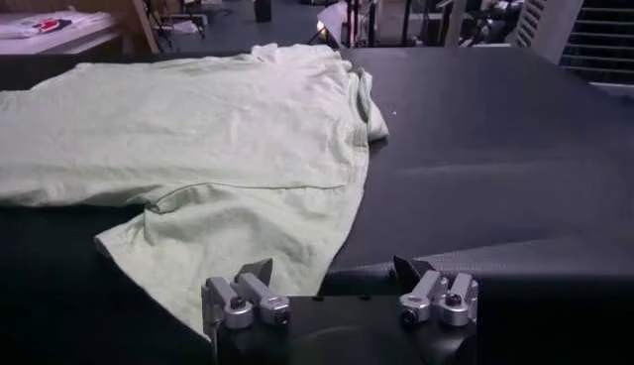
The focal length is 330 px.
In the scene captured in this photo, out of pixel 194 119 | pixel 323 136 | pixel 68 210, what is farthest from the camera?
pixel 194 119

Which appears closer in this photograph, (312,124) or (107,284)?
(107,284)

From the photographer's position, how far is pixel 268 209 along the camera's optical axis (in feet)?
0.901

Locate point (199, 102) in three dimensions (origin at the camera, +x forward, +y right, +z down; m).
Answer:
(0.473, -0.173, -0.123)

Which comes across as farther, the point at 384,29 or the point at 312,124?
the point at 384,29

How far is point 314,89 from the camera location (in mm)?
485

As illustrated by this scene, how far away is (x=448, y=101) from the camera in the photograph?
1.515 ft

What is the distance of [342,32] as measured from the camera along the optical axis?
3.158 metres

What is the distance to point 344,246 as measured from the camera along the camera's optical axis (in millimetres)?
254

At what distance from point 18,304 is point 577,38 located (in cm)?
134.8

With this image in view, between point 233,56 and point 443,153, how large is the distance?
0.491 m

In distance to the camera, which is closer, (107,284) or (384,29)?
(107,284)

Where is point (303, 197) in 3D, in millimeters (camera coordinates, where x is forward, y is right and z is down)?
(293, -13, 9)

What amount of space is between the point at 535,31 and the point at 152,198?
1.303m

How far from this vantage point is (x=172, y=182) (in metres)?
0.306

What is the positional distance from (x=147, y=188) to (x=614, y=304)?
14.89 inches

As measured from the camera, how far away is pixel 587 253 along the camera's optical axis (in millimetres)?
240

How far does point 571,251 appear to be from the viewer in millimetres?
241

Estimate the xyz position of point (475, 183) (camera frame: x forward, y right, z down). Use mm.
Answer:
(311, 150, -3)

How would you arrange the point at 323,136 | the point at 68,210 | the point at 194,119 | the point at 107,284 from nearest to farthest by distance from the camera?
the point at 107,284
the point at 68,210
the point at 323,136
the point at 194,119

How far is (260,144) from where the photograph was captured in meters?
0.371

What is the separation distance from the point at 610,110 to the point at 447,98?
0.659 feet

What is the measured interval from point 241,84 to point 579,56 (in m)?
1.067
